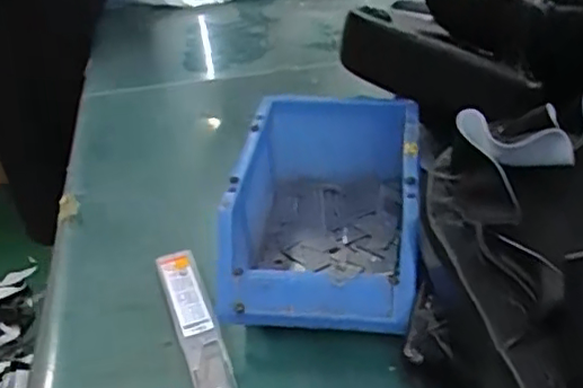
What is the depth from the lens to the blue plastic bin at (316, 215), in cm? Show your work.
Opposite edges: (313, 97), (313, 328)
Real span across the view ≈ 15.7 cm
Span in pixels = 328 - 97 = 231 px
Focal length ≈ 650 px
Depth = focal length · real span / span in pixels = 650 · 15.7 / 231 = 44.2 cm
